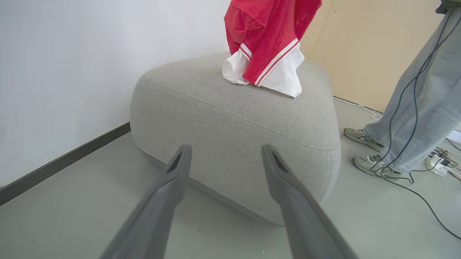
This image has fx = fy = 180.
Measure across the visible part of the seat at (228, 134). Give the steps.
Actual size ~ 52.9 cm
Endpoints: (130, 123), (341, 148)
Size in the image = sqrt((341 - 130)**2 + (148 - 123)**2) = 212 px
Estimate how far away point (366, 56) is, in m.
1.463
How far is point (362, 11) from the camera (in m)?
1.347
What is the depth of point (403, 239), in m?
0.564
